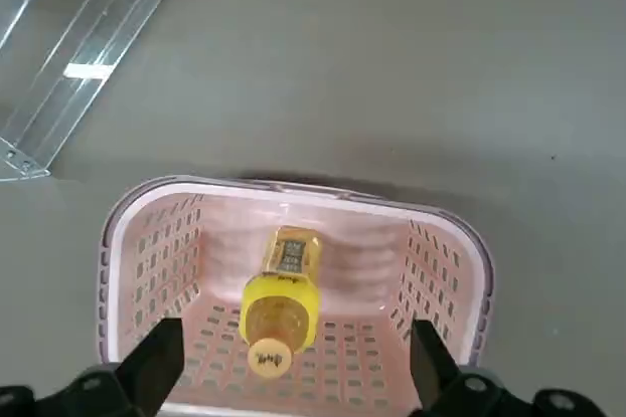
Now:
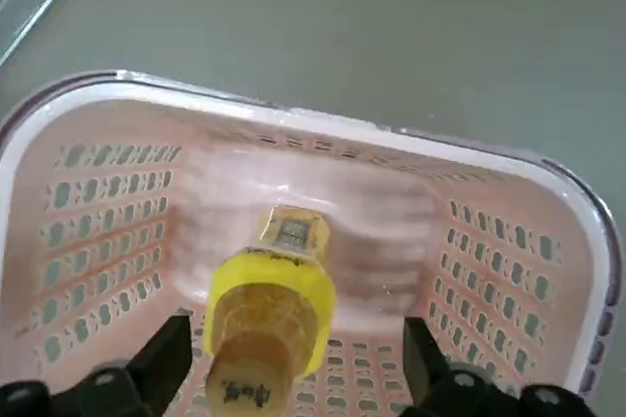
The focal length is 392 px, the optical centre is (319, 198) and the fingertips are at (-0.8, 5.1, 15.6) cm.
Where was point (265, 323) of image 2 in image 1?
[277, 320]
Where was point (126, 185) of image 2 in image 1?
[174, 227]
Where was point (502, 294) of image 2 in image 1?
[437, 288]
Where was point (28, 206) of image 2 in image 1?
[127, 257]
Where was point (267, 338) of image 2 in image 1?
[279, 329]
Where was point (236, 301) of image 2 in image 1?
[259, 308]
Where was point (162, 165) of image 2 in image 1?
[194, 206]
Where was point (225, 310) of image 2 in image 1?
[253, 313]
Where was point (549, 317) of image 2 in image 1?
[457, 304]
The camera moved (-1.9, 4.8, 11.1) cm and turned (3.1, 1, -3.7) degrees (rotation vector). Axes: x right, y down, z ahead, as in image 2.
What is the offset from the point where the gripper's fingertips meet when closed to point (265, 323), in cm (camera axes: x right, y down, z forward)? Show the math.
In image 1: (277, 320)
Lens distortion: small
Without the rotation = (277, 320) rotated by (-3.1, -1, 3.7) degrees = (261, 341)
Disparity in y = 341 - 323 = 18 px
Pixels from centre = 341 - 198 = 143 px
Depth = (focal length * move down - pixels from centre * move ahead) / disparity = (392 * 4.8 - 143 * 11.1) / 18 = (1881.6 - 1587.3) / 18 = 294.3 / 18 = 16.4 cm
Right of the camera = (x - centre x) * depth / focal length = (265 - 319) * 16.4 / 392 = -2.3 cm
Down from the camera = (y - centre y) * depth / focal length = (323 - 198) * 16.4 / 392 = 5.2 cm
From the fingertips = (right, down, depth) - fingertips = (-2.3, 5.2, 16.4) - (-0.8, 5.1, 15.6) = (-1.5, 0.1, 0.8) cm
Would closing now pinch that exact spot? yes
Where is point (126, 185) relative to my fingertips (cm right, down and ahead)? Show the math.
In image 1: (174, 227)
Lens distortion: small
Without the rotation = (174, 227) rotated by (-3.1, -1, 3.7) degrees = (163, 239)
Disparity in y = 239 - 185 = 54 px
Pixels from centre = 239 - 198 = 41 px
Depth = (focal length * move down - pixels from centre * move ahead) / disparity = (392 * 4.8 - 41 * 11.1) / 54 = (1881.6 - 455.1) / 54 = 1426.5 / 54 = 26.4 cm
Right of the camera ≈ -13.1 cm
Down from the camera ≈ -0.9 cm
From the fingertips = (right, down, depth) - fingertips = (-13.1, -0.9, 26.4) - (-0.8, 5.1, 15.6) = (-12.3, -6.0, 10.8) cm
Would closing now pinch that exact spot? no
